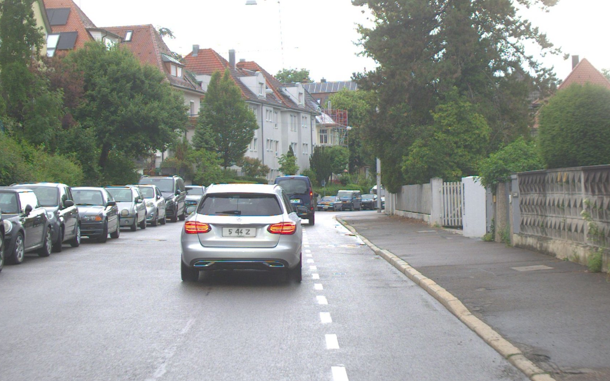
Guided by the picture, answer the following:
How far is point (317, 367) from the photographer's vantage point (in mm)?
10160

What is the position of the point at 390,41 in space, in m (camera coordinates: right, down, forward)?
(3.05, -5.23, 43.70)

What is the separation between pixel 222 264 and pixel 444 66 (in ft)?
89.2

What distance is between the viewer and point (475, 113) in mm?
42408

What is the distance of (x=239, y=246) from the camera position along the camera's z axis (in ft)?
55.4

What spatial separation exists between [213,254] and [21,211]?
7.69m

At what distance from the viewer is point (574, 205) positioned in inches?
771

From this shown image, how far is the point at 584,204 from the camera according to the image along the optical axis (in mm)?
19055

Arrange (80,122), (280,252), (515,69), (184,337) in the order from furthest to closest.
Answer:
(80,122) > (515,69) > (280,252) > (184,337)

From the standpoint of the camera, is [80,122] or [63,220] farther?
[80,122]

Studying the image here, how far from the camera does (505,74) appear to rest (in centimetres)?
4900

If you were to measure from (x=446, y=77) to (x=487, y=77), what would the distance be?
3.73 meters

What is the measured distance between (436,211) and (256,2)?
32.6 ft

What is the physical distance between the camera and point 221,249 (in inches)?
664

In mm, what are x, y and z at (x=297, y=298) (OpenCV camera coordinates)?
(-89, 1380, 15902)

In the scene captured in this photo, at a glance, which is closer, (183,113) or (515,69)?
(515,69)

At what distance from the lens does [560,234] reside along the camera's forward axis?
20.9 meters

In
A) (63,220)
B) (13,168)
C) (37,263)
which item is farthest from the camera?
(13,168)

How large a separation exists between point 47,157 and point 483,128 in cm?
1612

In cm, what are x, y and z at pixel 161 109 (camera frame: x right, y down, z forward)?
(-738, -416, 6342)

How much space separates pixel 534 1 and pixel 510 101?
514 cm

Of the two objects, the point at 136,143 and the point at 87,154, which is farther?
the point at 136,143

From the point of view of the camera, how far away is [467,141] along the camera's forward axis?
42.3 metres
